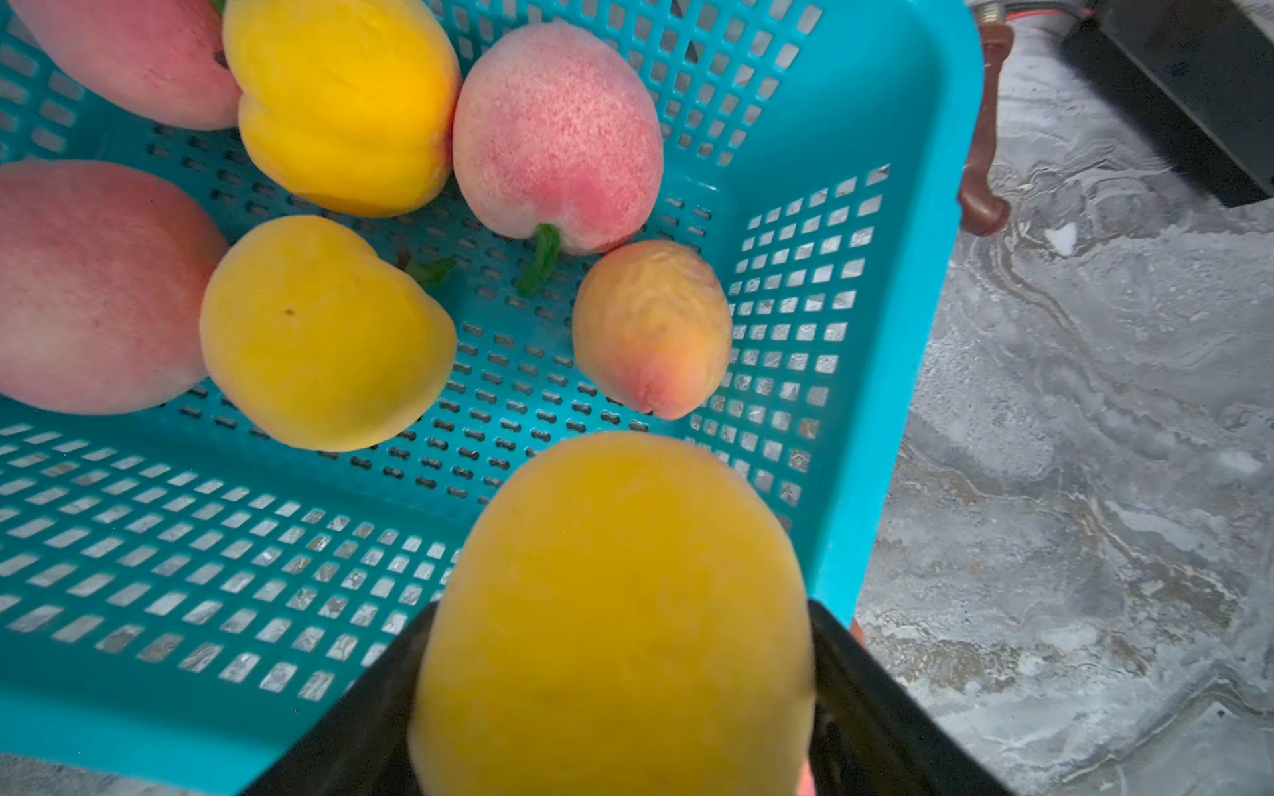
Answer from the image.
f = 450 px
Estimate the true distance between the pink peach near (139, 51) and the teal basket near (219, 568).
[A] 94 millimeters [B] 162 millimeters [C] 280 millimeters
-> B
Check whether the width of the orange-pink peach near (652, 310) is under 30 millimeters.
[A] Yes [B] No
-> B
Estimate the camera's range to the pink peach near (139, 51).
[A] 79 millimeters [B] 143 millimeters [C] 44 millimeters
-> B
